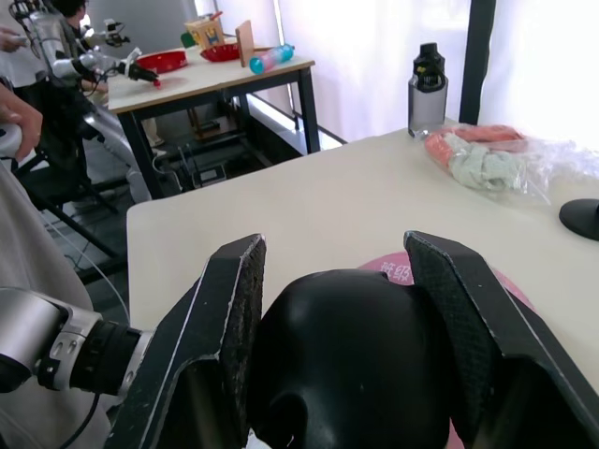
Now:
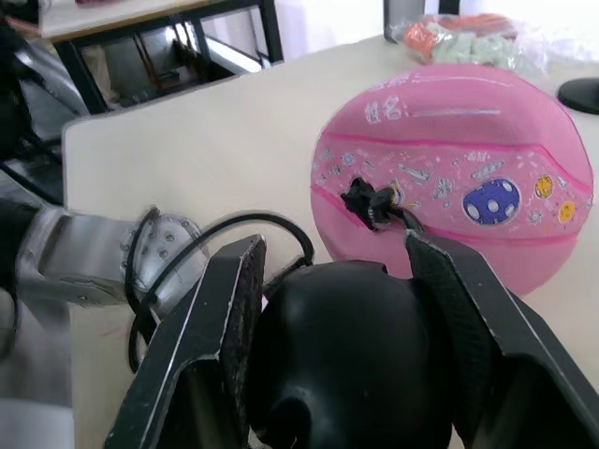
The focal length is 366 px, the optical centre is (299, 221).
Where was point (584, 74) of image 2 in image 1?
[585, 193]
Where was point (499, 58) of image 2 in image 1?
[506, 177]
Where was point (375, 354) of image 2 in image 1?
on the gripper
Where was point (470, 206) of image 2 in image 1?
hidden
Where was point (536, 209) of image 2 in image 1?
hidden
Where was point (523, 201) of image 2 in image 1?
hidden
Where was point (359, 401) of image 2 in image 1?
on the gripper
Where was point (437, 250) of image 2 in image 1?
on the gripper
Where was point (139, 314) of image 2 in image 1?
hidden
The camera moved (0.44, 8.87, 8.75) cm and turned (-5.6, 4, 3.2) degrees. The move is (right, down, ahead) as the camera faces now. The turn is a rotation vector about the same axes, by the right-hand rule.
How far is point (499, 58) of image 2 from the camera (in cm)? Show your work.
In image 1: (506, 177)
Lens distortion: small
Without the rotation = (506, 177) rotated by (5.6, -4, -3.2) degrees = (473, 132)
Parallax in y = 132 − 58 = 74 px
Pixels from centre = 132 − 221 = -89 px
Depth = (focal length × move down − pixels from centre × move ahead) ÷ parallax = (366 × 8.87 − (-89) × 8.75) ÷ 74 = (3246.42 − (-778.75)) ÷ 74 = 4025.17 ÷ 74 = 54.4 cm
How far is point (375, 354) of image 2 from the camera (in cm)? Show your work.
In image 1: it moves with the camera, so can't triangulate
Depth by eye ≈ 6.4 cm
